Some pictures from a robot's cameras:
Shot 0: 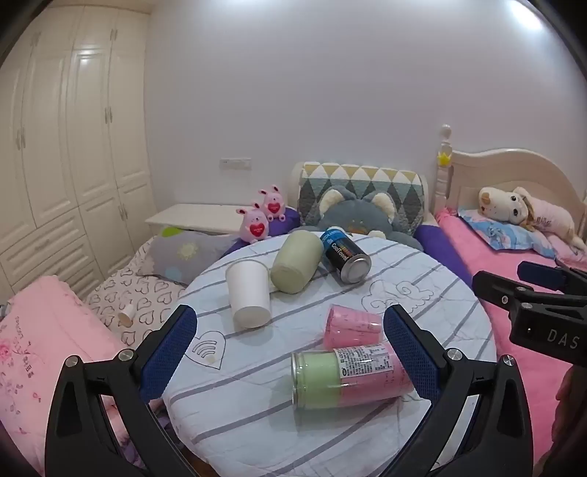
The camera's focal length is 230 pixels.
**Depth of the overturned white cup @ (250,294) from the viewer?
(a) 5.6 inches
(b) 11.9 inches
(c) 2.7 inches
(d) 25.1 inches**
(b) 11.9 inches

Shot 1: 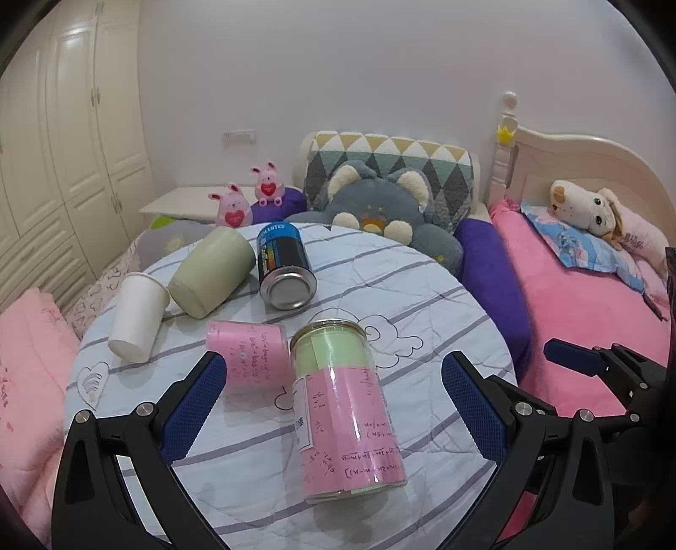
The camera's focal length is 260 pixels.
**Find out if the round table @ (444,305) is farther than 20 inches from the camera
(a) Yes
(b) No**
(b) No

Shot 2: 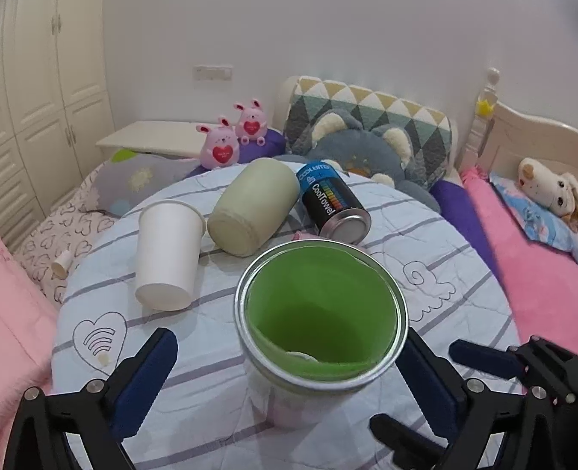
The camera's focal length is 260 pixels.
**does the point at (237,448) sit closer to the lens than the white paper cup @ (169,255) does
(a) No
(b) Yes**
(b) Yes

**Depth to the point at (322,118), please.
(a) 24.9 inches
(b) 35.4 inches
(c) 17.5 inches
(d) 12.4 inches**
(b) 35.4 inches

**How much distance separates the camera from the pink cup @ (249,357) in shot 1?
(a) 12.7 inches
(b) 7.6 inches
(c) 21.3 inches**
(b) 7.6 inches

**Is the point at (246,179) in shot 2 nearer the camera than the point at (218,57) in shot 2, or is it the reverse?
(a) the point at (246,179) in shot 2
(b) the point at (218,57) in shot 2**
(a) the point at (246,179) in shot 2

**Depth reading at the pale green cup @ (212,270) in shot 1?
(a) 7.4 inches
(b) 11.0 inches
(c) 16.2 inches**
(b) 11.0 inches

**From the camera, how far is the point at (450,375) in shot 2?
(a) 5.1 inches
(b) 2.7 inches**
(b) 2.7 inches

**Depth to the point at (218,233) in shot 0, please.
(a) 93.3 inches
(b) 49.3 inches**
(b) 49.3 inches

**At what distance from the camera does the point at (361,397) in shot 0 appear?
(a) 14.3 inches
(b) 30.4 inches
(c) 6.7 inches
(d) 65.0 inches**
(c) 6.7 inches

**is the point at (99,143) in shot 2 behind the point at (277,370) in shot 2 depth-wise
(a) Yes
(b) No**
(a) Yes

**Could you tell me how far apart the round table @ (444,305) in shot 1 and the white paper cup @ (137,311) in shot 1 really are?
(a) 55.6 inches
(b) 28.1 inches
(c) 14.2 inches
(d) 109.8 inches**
(c) 14.2 inches

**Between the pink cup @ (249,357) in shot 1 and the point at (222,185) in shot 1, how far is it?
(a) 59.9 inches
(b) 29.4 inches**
(a) 59.9 inches

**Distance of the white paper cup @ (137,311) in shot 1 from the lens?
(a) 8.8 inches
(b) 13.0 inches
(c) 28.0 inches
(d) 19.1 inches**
(a) 8.8 inches

